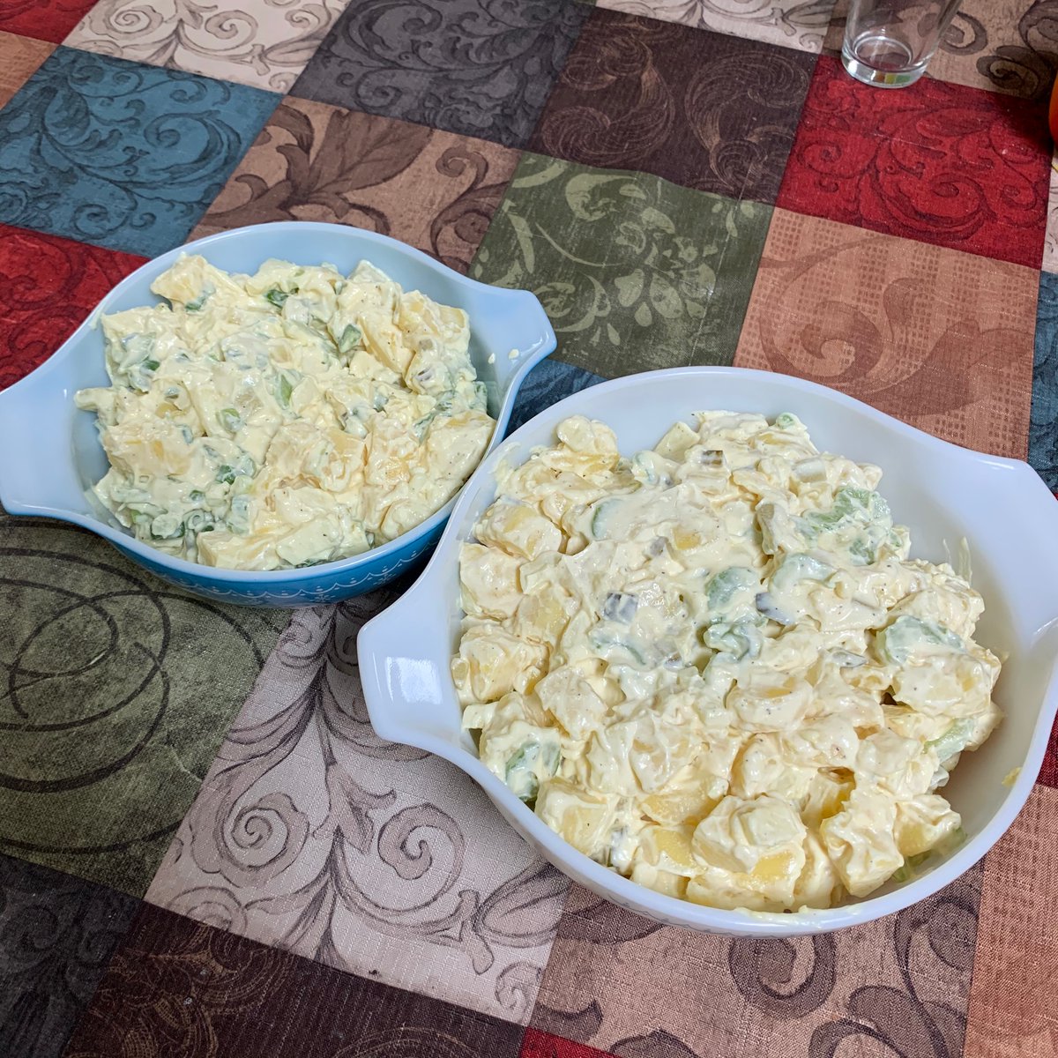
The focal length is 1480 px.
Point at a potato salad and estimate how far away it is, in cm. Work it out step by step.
Location: (718, 661)
Edges: (481, 517), (959, 830)
Size in pixels = √((959 − 481)² + (830 − 517)²) = 571 px
Actual size ≈ 24.0 cm
Depth = focal length × actual size / size in pixels = 1480 × 24.0 / 571 = 62.2 cm
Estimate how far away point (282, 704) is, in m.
0.689
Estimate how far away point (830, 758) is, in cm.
59.8
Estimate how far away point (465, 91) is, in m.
0.883
